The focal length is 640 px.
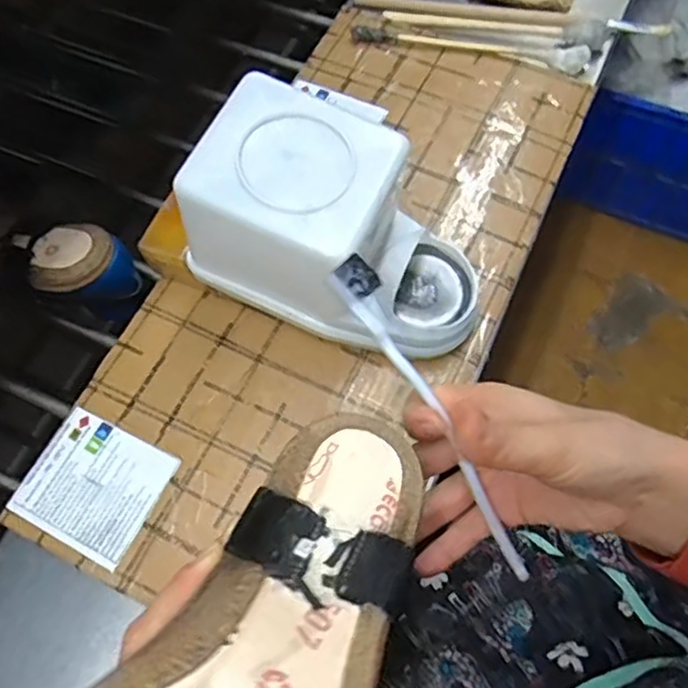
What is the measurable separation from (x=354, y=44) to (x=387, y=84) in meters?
0.051

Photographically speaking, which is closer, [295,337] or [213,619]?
[213,619]

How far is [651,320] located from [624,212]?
24.6 centimetres

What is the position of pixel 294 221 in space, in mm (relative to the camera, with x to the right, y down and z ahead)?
(-26, -66, 344)

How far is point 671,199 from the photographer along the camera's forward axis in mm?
1296

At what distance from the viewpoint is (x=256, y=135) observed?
36.1 cm

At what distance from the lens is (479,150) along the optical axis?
506mm

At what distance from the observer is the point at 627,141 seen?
122.3 cm

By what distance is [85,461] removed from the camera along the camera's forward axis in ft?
1.364

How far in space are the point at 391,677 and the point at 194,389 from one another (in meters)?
0.239

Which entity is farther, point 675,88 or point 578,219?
point 578,219

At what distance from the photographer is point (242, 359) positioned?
44.0cm

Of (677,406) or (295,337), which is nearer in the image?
(295,337)

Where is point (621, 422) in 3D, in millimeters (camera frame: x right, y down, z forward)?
(119, 34, 274)

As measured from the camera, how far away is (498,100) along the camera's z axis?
1.718ft

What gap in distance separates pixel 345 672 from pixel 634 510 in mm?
152

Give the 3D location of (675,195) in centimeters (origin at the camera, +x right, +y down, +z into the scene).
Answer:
(66.6, -29.9, 128.2)

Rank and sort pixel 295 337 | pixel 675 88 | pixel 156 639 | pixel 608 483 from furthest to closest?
pixel 675 88, pixel 295 337, pixel 608 483, pixel 156 639

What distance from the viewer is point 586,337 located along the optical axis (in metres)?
1.286

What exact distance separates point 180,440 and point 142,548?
0.070 metres

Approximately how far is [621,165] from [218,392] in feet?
3.670

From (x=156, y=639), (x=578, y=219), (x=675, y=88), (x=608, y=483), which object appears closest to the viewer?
(x=156, y=639)

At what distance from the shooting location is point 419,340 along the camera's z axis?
1.320 ft
